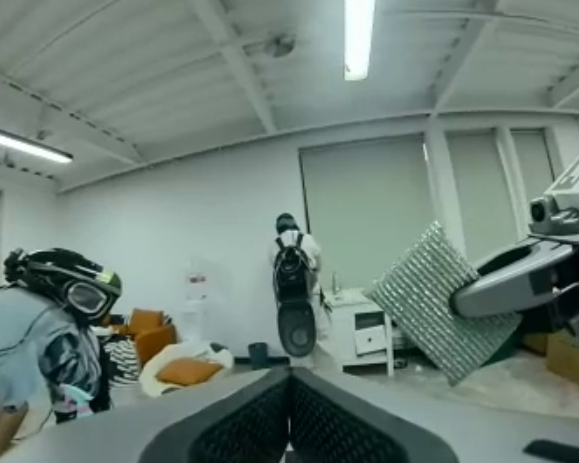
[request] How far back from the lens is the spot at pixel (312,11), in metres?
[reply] The range from the camera to the spot at pixel (312,11) is 1.59 meters.
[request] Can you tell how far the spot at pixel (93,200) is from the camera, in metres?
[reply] In this image, the depth of the spot at pixel (93,200) is roughly 3.48 meters.
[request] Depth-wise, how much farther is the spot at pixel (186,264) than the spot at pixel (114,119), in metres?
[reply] The extra depth of the spot at pixel (186,264) over the spot at pixel (114,119) is 0.70 meters.
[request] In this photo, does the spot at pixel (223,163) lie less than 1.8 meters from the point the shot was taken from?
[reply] no
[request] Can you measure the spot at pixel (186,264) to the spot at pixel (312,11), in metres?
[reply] Straight-line distance, the spot at pixel (186,264) to the spot at pixel (312,11): 2.97 meters.
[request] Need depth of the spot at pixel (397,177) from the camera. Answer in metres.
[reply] Relative to the camera, the spot at pixel (397,177) sits at a depth of 3.10 meters.
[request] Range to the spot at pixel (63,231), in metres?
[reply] The spot at pixel (63,231) lies at roughly 3.50 meters from the camera.
